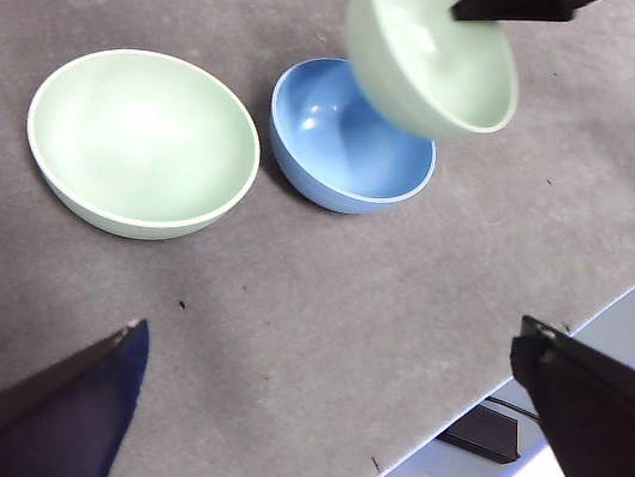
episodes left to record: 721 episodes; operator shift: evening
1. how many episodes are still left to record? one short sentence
there are 721 episodes left to record.
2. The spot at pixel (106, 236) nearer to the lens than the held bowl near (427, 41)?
yes
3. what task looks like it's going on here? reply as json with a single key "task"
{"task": "moving or stacking bowls"}
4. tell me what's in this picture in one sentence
two pale green bowls and a blue bowl are seen from above on a greyish-brown surface, with one of the green bowls tilted over the blue one by something dark at the top edge.
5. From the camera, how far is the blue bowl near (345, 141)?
18.4 in
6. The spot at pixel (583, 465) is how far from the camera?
4.1 in
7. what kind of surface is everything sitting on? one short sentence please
it's a mottled greyish-brown surface with a few small dark specks on it.
